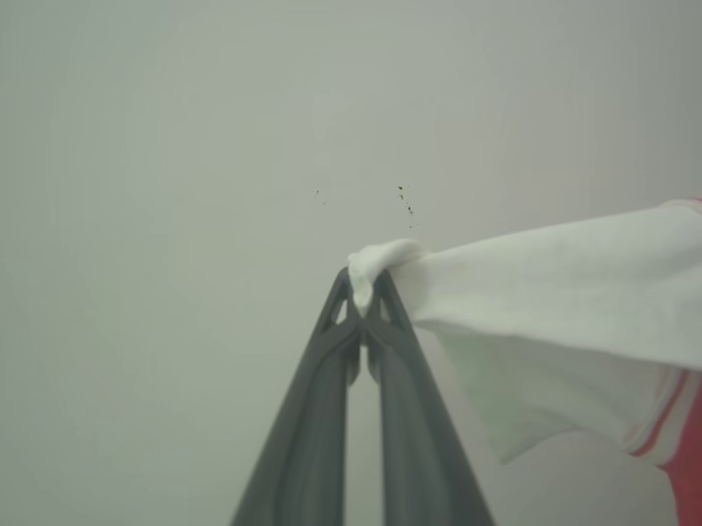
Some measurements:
**Question:** In this image, which is closer: the plain pale wall seen at (128, 146) or the garment seen at (582, 286)?
**Answer:** the garment

**Question:** Please compute the straight-line distance between the surface at (573, 47) and the garment seen at (582, 286).
**Answer:** about 0.366 m

**Question:** Measure how far the surface at (291, 115) and the plain pale wall seen at (128, 146) are from each other.
**Answer:** about 0.182 m

**Question:** depth of the surface at (700, 75)
**Answer:** about 0.348 m

